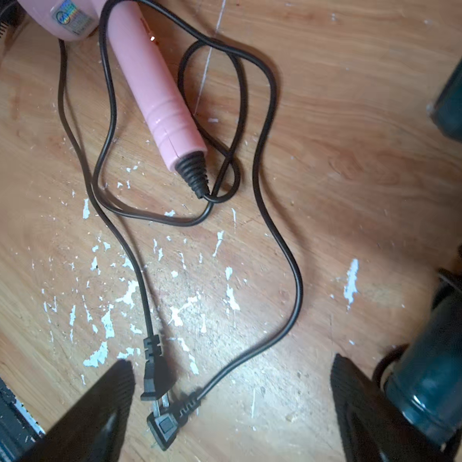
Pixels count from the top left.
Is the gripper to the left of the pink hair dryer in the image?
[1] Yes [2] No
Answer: 2
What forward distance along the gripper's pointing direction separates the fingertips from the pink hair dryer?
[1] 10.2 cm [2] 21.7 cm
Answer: 2
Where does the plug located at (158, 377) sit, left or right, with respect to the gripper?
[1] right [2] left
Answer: 2
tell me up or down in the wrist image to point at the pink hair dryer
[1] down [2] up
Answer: 2
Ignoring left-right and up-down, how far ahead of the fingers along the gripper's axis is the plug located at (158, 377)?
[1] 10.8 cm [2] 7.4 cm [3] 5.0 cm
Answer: 2
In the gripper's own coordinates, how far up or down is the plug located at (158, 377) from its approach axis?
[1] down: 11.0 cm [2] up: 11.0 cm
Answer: 1
